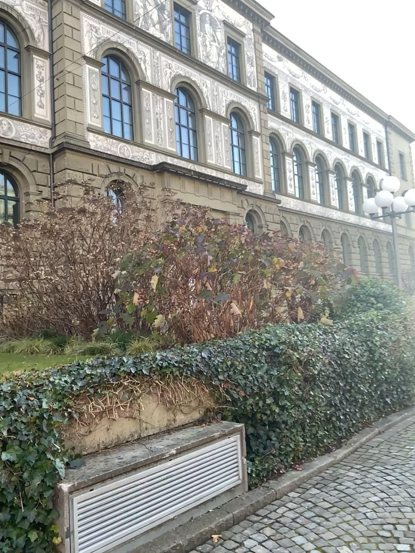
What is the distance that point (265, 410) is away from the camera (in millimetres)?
4395

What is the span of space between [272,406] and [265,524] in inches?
48.1

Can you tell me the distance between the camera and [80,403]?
316 centimetres

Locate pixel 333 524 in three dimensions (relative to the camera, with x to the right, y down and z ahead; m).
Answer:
(0.90, 1.82, 3.29)

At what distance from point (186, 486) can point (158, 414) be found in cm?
59

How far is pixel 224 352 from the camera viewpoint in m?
4.32

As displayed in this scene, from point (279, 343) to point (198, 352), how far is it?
1064mm

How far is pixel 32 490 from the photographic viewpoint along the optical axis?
2566mm

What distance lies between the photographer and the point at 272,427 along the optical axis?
447 centimetres

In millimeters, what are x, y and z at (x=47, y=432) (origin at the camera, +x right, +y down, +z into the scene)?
(-942, 958, 2730)

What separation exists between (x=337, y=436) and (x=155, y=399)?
2.30 meters

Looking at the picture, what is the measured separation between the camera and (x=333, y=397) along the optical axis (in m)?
4.96

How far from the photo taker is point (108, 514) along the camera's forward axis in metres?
2.85

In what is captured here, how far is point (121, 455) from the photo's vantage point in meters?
3.05

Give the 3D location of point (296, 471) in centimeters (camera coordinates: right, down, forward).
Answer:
(83, 185, 425)

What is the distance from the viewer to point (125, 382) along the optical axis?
137 inches
